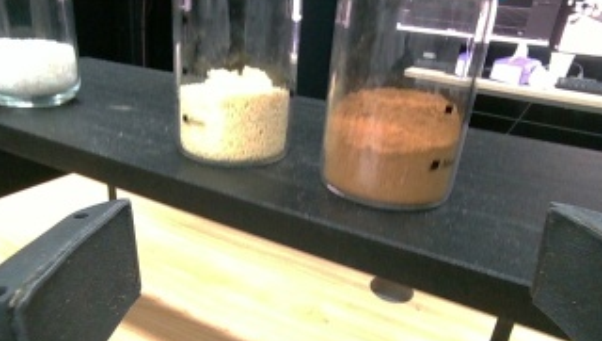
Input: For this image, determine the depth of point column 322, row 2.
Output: Around 178.0 centimeters.
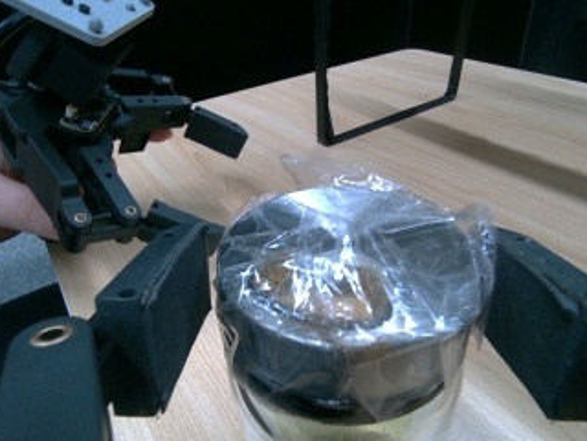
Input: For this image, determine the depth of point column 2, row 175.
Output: Around 21.1 centimeters.
